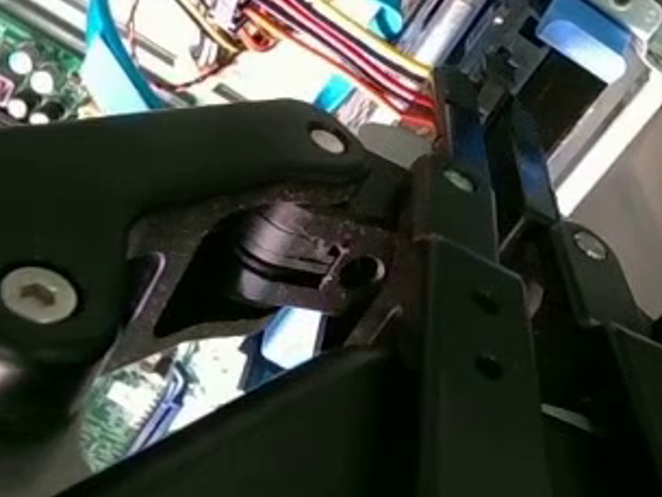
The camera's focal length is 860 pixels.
(1) Looking at this photo, what's the depth of the surface at (27,365)?
1: 2.7 inches
2: 7.3 inches
3: 1.7 inches
4: 4.5 inches
Solution: 1
(2) distance from camera to the surface at (122,172)?
1: 7.5 inches
2: 1.7 inches
3: 0.8 inches
4: 3.6 inches
Solution: 4
(3) Is the surface at (209,126) less than 3.2 inches from the camera?
1: Yes
2: No
Solution: 2
(4) How far from the surface at (205,161) is the surface at (27,365)?
1: 1.9 inches
2: 1.4 inches
Solution: 2
(5) Along the camera's optical axis, how much farther is the surface at (194,370) than the surface at (344,153)?
1: 77.0 inches
2: 39.7 inches
3: 10.6 inches
4: 20.5 inches
Solution: 3
(6) What depth does the camera see the surface at (205,161) at?
1: 7.6 inches
2: 15.1 inches
3: 29.8 inches
4: 3.8 inches
Solution: 4
